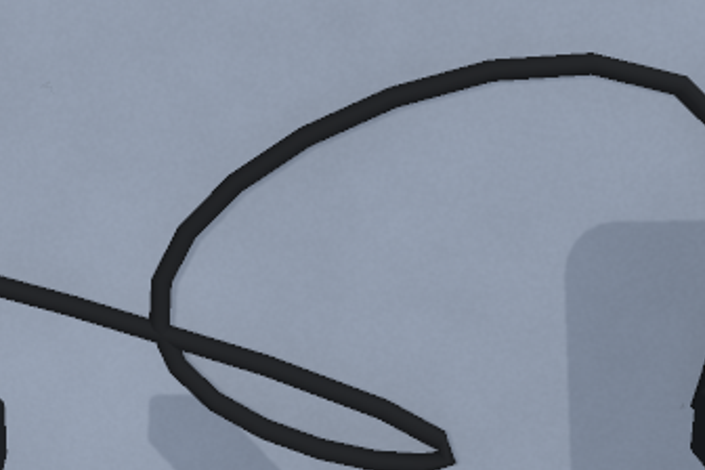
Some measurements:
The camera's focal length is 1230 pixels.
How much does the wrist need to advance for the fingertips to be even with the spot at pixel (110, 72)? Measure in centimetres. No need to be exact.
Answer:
5 centimetres.
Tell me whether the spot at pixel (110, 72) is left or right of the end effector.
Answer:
For the spot at pixel (110, 72), it's left.
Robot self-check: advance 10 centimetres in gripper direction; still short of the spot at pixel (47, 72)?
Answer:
no
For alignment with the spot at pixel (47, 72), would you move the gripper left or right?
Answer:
My answer: left.
